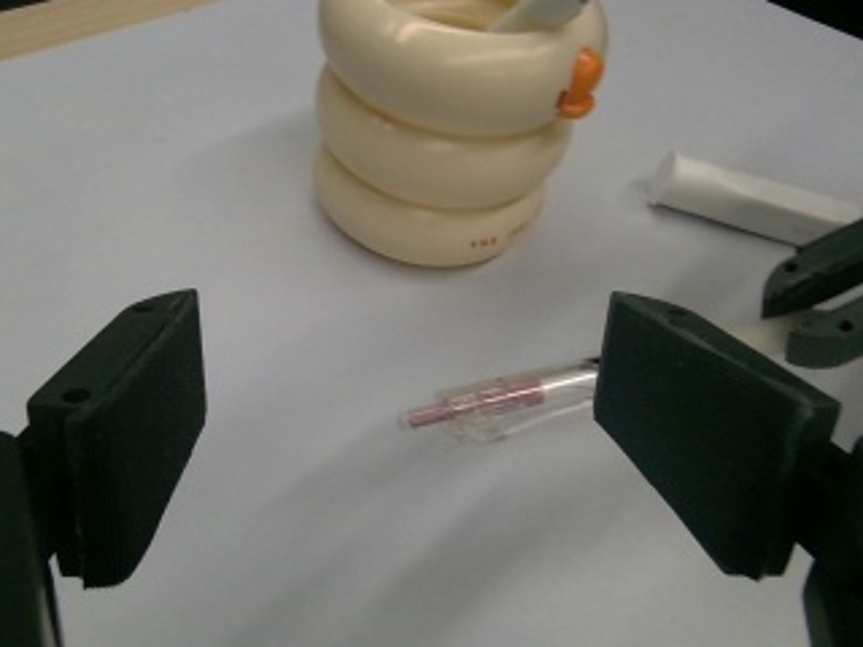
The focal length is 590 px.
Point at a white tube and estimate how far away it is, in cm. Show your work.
Location: (753, 203)
Endpoints: (745, 230), (760, 178)
Size in pixels = √((760 - 745)² + (230 - 178)²) = 54 px
Real size ≈ 2.4 cm
Distance = focal length · real size / size in pixels = 590 · 2.4 / 54 = 26.2 cm
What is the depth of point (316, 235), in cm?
25.7
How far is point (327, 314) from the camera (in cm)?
23.1
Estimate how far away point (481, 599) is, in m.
0.171
